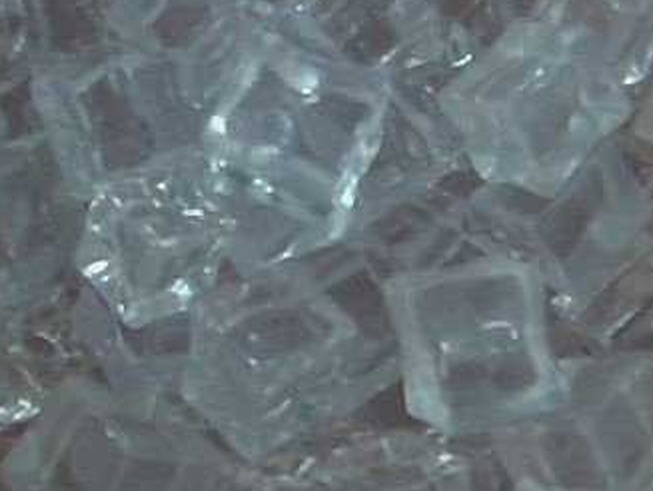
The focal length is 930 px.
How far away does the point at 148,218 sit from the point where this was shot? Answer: The distance from the camera to the point at 148,218 comes out to 0.155 metres.
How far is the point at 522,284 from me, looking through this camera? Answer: Seen from the camera, the point at 522,284 lies at a depth of 0.158 metres.
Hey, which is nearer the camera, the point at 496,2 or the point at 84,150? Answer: Comparing the point at 496,2 with the point at 84,150, the nearer to the camera is the point at 84,150.
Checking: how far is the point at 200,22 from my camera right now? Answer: From the lens, the point at 200,22 is about 0.174 metres away.
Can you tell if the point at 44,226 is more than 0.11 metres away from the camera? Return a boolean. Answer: true
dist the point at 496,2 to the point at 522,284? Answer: Going straight from the point at 496,2 to the point at 522,284 covers 0.066 metres.
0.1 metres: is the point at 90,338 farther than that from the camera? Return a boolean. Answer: true
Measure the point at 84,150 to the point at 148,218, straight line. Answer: The distance from the point at 84,150 to the point at 148,218 is 0.018 metres.
